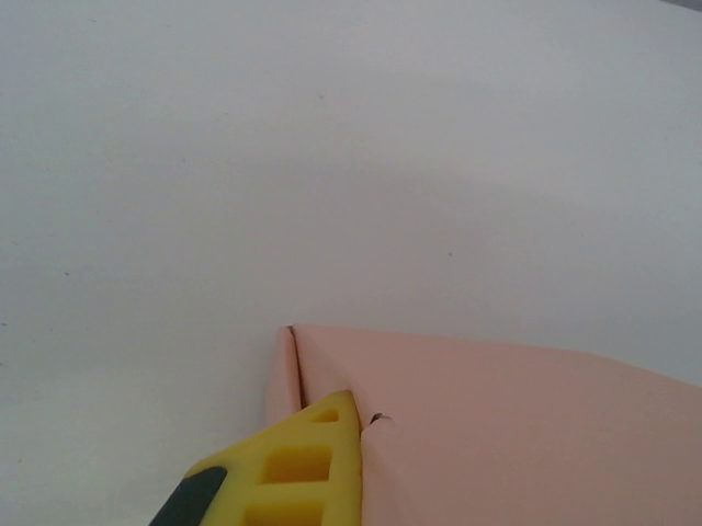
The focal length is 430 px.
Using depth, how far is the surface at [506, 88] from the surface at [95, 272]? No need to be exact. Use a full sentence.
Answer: Between the surface at [506, 88] and the surface at [95, 272], the distance is 27 centimeters.
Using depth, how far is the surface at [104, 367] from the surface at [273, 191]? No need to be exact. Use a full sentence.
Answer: Between the surface at [104, 367] and the surface at [273, 191], the distance is 11 centimeters.
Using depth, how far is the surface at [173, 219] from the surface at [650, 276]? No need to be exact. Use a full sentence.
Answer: Between the surface at [173, 219] and the surface at [650, 276], the distance is 30 centimeters.
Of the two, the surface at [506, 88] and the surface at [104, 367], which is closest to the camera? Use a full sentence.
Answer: Between the surface at [506, 88] and the surface at [104, 367], the lens is nearest to the surface at [104, 367].
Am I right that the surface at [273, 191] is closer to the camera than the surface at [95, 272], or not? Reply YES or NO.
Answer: NO
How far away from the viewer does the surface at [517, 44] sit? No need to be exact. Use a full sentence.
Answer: The camera sees the surface at [517, 44] at a depth of 31 centimeters.
